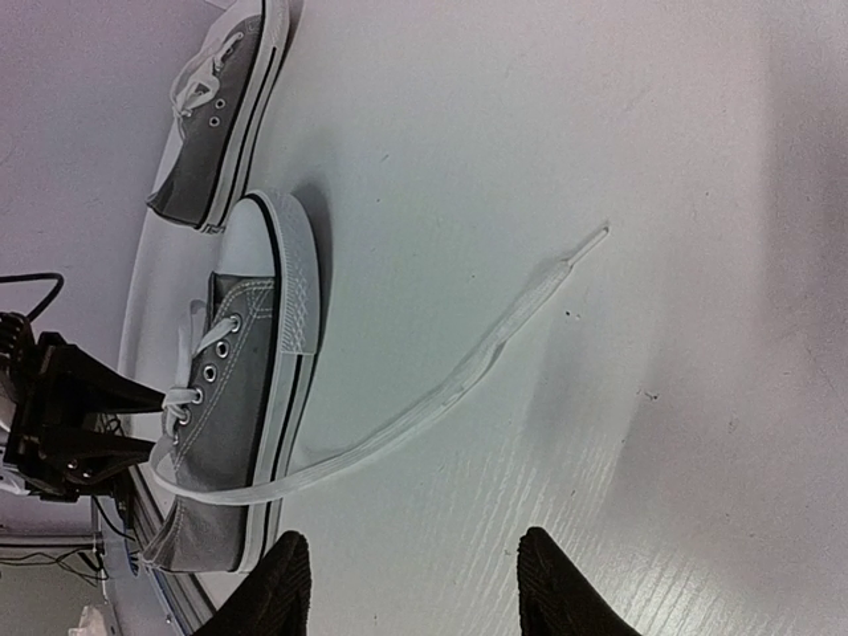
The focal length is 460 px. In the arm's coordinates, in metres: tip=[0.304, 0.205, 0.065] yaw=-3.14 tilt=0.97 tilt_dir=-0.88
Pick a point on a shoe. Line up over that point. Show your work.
Shoe: at (233, 407)
Going straight down, the gripper lands at: (557, 501)
Error right in the image ≈ -0.166 m
Error up in the image ≈ 0.035 m
Image right, in the arm's axes = (cos(yaw), sin(yaw)) = (cos(-3.14), sin(-3.14)) = (-1.000, -0.002)
Image up, in the arm's axes = (-sin(yaw), cos(yaw)) = (0.002, -1.000)
Move = error right × image right + error up × image up = -0.166 × (-1.000, -0.002) + 0.035 × (0.002, -1.000) = (0.166, -0.035) m
New position = tip + move = (0.304, 0.205) + (0.166, -0.035) = (0.470, 0.170) m
Distance to move = √(0.166² + (-0.035)²) = 0.170 m
Lined up already (within 0.02 m)? 0.170 ≥ 0.02, so no
